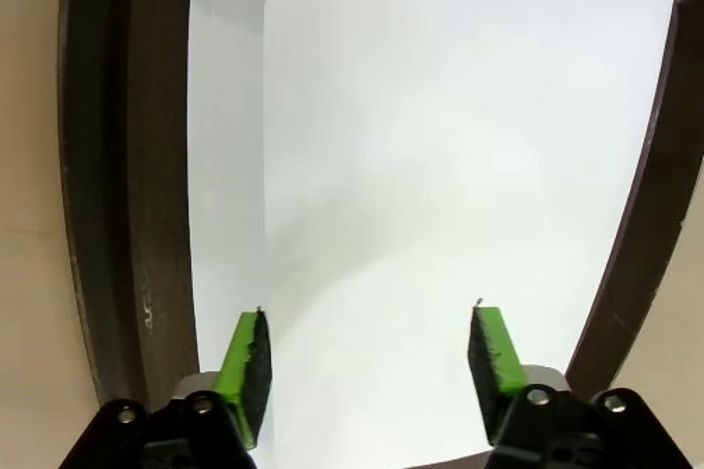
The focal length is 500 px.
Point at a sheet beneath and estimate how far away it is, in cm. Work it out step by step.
Pixel: (222, 102)
Edges: (187, 122), (261, 122)
Span in pixels = 261 − 187 = 74 px
True span ≈ 2.8 cm
Distance = focal length × true span ÷ span in pixels = 500 × 2.8 ÷ 74 = 18.9 cm
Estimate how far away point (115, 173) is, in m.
0.177
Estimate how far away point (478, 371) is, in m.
0.129
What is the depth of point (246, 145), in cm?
19.0
